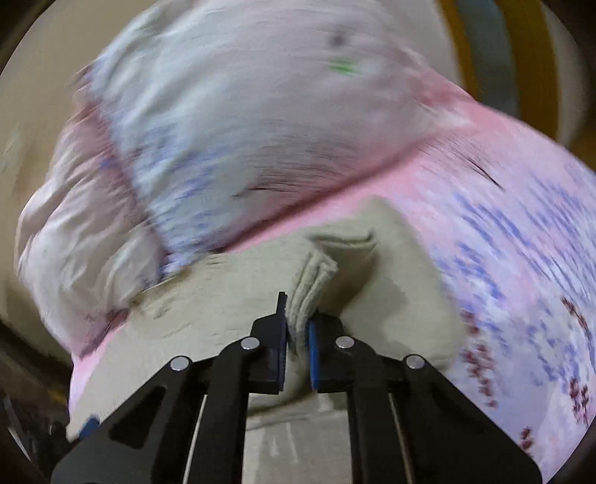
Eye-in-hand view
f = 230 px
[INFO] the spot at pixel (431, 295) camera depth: 12.8 cm
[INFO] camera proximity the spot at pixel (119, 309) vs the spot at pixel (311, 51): the spot at pixel (311, 51)
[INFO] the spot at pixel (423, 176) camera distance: 21.3 cm
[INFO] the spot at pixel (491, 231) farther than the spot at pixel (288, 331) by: 4.7 cm
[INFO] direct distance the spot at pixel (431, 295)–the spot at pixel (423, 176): 14.6 cm
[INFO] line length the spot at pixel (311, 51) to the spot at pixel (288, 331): 22.7 cm
